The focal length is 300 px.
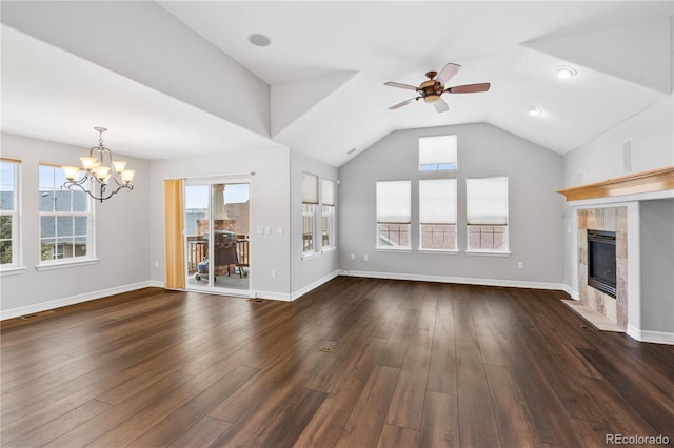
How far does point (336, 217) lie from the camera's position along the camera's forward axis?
286 inches

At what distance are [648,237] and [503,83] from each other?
2.59 m

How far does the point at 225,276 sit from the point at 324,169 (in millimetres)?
3032

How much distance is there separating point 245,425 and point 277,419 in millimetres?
214

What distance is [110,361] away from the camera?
2955 millimetres

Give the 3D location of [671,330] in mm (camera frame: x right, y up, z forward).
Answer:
(3749, -1199, 3324)

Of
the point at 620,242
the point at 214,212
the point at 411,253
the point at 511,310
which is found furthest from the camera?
the point at 411,253

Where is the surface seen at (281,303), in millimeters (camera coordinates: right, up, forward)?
(-932, -1340, 4996)

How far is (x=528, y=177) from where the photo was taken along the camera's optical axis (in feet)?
19.5

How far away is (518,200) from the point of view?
6012 millimetres

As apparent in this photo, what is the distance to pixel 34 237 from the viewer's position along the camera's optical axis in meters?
4.46

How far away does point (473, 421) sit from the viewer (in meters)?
2.07

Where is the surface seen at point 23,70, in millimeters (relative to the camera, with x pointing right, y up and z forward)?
(-2568, 1256, 2430)

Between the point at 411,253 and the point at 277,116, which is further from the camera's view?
the point at 411,253

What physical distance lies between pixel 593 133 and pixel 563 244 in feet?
7.58

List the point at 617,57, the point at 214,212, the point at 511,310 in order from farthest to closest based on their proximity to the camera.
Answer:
the point at 214,212, the point at 511,310, the point at 617,57

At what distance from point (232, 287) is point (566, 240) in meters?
6.40

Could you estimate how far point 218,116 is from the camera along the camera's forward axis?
3.62 metres

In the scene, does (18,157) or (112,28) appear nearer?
(112,28)

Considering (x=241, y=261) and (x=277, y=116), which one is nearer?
(x=277, y=116)

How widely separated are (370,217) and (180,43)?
196 inches

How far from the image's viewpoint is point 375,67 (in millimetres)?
3859

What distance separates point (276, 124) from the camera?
14.8 feet
